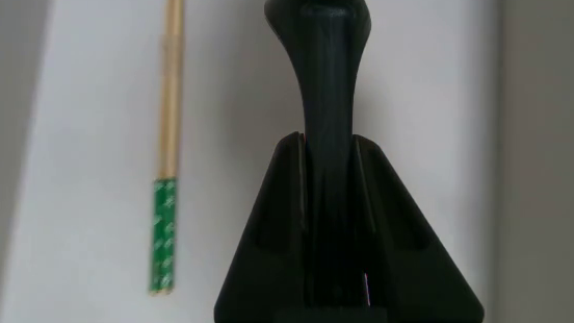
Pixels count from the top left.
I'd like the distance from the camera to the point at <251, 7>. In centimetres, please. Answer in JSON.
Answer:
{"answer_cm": 26}
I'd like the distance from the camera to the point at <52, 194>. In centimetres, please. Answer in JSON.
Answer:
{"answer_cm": 24}
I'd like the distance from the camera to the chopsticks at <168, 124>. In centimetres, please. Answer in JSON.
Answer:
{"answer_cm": 25}
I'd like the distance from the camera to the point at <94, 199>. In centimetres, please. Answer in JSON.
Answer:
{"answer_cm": 24}
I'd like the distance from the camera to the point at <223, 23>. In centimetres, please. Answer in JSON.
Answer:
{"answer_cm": 26}
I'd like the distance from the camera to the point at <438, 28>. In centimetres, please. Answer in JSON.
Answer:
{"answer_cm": 26}
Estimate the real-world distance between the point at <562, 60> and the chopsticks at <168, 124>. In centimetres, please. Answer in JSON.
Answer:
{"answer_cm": 24}
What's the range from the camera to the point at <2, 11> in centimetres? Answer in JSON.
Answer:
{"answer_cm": 22}
